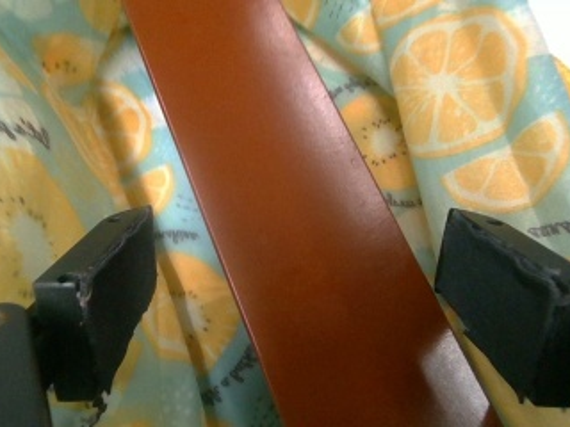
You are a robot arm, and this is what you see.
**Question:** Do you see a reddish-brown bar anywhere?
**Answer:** yes

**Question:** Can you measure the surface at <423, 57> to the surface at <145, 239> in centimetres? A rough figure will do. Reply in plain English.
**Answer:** Roughly 11cm in a straight line.

